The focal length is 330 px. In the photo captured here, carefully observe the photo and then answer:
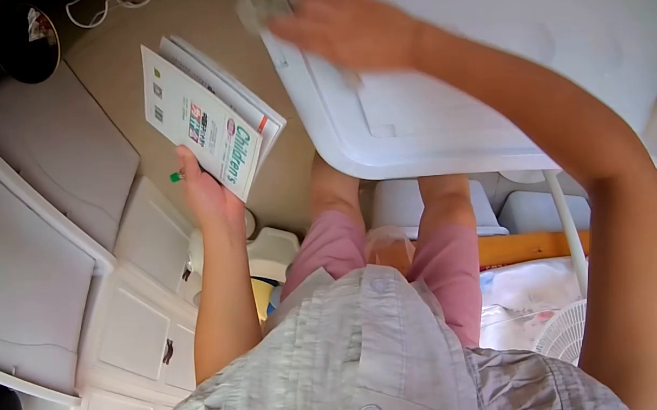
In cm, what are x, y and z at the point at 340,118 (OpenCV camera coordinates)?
(1.8, -12.0, 45.0)

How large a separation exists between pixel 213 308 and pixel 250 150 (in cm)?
20.2

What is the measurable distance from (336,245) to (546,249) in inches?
27.94

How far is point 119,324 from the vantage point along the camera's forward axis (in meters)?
0.94

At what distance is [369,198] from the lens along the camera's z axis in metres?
1.21

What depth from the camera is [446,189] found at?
0.62 metres

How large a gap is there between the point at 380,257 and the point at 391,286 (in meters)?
0.69

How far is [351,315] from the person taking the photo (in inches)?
7.78

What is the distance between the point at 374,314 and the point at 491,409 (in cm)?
8.9

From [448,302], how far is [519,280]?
1.581 feet

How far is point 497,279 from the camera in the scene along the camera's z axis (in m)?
0.81

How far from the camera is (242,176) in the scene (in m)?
0.39

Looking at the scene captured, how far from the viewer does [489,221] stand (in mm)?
984

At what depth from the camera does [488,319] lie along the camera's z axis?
83.8 centimetres

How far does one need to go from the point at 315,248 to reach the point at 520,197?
0.94 m

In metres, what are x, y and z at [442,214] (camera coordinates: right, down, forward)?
(0.209, 0.013, 0.586)

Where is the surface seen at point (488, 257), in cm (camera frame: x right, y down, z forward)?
(47.3, 13.8, 89.2)

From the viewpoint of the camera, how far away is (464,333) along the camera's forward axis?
46.3 cm
